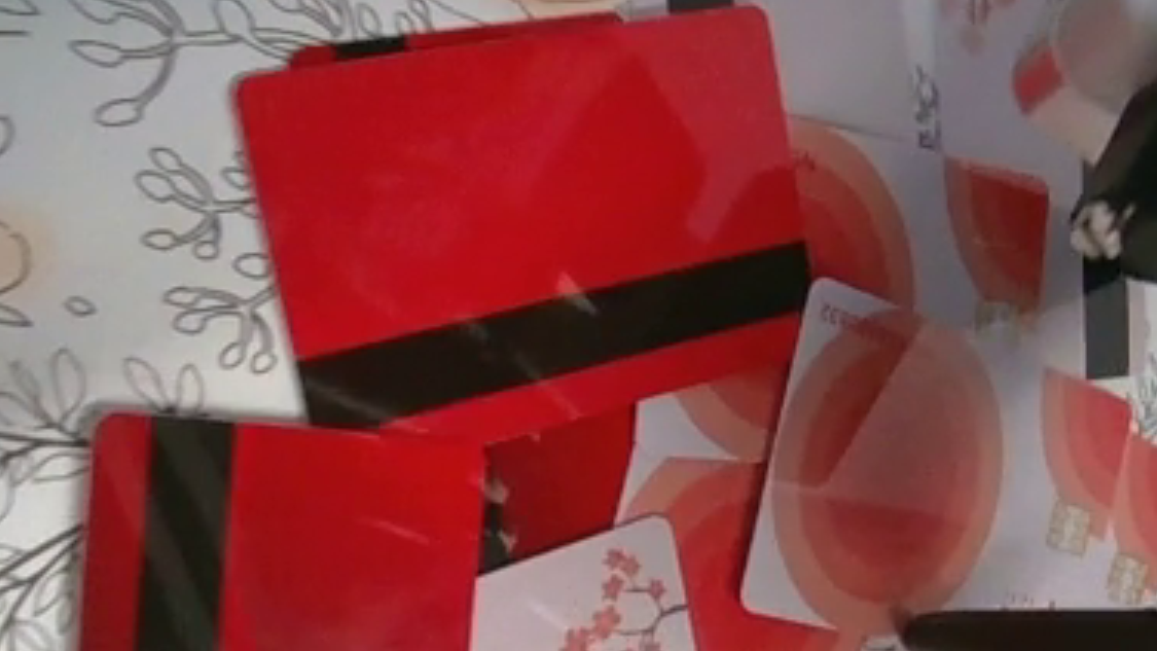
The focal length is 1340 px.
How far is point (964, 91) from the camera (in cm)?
23.1
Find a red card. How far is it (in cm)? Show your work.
Pixel: (526, 183)
Opposite edges: (498, 40), (567, 422)
Size in pixels = sqrt((567 - 498)^2 + (422 - 40)^2) = 388 px
True size: about 5.5 cm
Distance from the camera = focal length * true size / size in pixels = 1340 * 5.5 / 388 = 19.0 cm
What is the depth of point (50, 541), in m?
0.16
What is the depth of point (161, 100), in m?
0.17
